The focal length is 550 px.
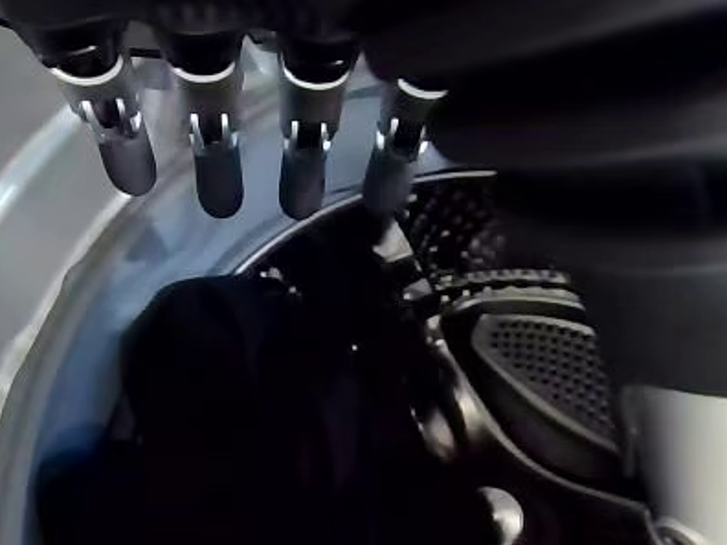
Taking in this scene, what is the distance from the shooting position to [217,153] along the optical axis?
16.8 centimetres

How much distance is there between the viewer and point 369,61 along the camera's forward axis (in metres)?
0.069

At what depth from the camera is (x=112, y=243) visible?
0.758 feet

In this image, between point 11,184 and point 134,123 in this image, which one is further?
point 11,184

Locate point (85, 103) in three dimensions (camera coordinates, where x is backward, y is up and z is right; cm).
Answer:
(-13.0, 4.0, -6.6)

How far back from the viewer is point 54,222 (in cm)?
23.9

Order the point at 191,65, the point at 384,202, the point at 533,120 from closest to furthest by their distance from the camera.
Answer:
1. the point at 533,120
2. the point at 191,65
3. the point at 384,202

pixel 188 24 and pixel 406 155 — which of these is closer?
pixel 188 24

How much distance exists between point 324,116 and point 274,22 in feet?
0.263

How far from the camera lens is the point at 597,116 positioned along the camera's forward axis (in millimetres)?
55

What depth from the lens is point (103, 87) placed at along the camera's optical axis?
0.411ft

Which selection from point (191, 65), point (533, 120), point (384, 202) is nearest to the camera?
point (533, 120)

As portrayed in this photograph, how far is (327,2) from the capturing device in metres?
0.065

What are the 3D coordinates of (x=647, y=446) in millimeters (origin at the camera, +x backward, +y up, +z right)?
(-73, -23, 37)

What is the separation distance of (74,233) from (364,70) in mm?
144

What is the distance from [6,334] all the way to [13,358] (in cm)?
1.3

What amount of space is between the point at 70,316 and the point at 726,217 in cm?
23.1

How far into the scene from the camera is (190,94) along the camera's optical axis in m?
0.148

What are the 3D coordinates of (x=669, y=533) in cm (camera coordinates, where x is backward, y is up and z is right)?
(-7.9, -3.7, 4.3)

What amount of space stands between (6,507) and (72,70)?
0.165 meters

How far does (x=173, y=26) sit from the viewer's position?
0.256 feet

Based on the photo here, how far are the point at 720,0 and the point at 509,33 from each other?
0.017 metres

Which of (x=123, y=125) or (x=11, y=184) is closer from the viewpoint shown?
(x=123, y=125)
